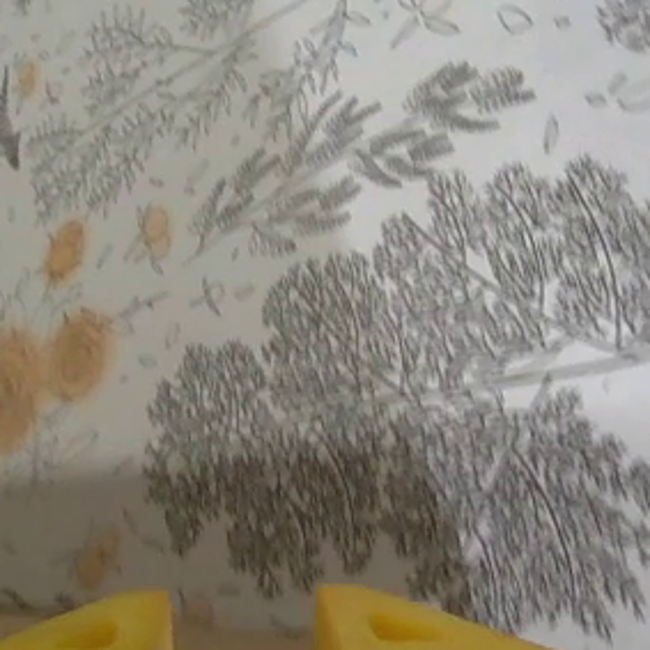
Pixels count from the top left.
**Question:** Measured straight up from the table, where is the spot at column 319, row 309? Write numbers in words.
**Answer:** Zero inches.

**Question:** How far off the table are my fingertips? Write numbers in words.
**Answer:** Four inches.

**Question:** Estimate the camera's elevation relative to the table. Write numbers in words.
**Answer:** Seven inches.

